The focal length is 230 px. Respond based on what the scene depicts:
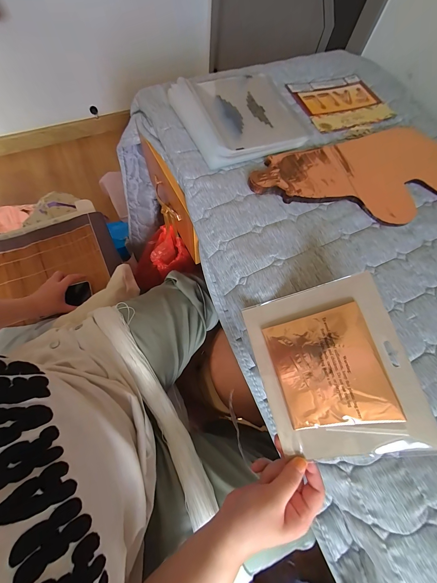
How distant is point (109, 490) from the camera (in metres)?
0.27

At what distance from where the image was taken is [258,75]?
506 mm

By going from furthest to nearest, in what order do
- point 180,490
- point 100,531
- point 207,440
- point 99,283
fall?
1. point 99,283
2. point 207,440
3. point 180,490
4. point 100,531

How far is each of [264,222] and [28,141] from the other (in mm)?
1553

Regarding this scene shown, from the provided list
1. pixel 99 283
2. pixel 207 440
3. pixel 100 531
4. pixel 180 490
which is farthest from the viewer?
pixel 99 283

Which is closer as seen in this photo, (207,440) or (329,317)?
(329,317)

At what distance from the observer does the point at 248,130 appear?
1.449 feet

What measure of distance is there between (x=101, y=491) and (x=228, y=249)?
0.34m

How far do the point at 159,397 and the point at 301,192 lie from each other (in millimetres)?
473

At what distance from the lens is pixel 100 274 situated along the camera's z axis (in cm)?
66.7

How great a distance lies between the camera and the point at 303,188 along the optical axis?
1.324 feet

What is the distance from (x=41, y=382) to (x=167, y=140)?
0.43 metres

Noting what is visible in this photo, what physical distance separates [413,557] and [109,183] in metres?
1.37

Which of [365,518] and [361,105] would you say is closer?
[365,518]

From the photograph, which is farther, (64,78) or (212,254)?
(64,78)

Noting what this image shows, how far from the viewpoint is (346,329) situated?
0.28 meters

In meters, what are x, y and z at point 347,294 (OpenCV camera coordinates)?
(0.159, 0.003, 0.286)

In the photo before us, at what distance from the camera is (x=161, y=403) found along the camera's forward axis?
0.47 metres

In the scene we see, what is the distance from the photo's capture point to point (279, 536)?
25.0 centimetres

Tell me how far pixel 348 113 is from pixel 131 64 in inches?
50.76

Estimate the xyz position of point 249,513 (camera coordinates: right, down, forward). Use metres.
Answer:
(0.035, 0.247, 0.258)

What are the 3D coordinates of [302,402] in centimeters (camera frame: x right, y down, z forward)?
(10.3, 13.6, 28.5)

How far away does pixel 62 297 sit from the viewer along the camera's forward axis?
0.59 meters
